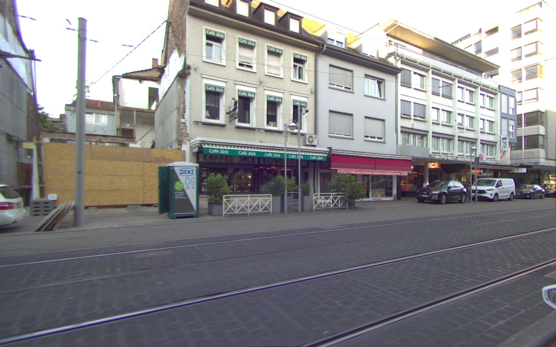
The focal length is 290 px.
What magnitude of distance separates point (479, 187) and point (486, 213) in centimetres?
1518

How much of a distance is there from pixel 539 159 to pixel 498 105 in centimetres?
1468

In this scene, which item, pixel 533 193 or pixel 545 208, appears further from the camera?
pixel 533 193

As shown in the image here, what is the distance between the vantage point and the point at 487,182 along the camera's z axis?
2433 cm

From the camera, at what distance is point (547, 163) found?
3709 centimetres

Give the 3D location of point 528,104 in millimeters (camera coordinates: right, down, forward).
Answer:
(35805, -9812, 41146)

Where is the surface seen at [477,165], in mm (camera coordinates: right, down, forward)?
(21218, -1035, 30595)

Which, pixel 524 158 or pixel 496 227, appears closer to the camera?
pixel 496 227

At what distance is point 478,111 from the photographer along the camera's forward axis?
106 ft

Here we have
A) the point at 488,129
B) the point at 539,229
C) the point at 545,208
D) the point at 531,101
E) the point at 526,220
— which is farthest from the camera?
the point at 531,101

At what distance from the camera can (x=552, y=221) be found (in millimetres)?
9732

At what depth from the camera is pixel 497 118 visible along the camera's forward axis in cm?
3396

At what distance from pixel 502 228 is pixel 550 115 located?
48.8 m

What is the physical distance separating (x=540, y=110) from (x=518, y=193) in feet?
72.1

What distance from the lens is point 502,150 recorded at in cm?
3695

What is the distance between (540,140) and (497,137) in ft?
46.0

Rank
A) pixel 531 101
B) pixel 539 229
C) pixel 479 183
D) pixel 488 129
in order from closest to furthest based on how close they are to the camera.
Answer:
pixel 539 229
pixel 479 183
pixel 488 129
pixel 531 101

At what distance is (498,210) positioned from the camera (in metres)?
13.1

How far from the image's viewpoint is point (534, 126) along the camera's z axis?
40.5 m

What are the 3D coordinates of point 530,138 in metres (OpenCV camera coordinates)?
(39.65, -5.58, 45.23)

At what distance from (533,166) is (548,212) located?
122 ft

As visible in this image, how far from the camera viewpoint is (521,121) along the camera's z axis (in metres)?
42.2
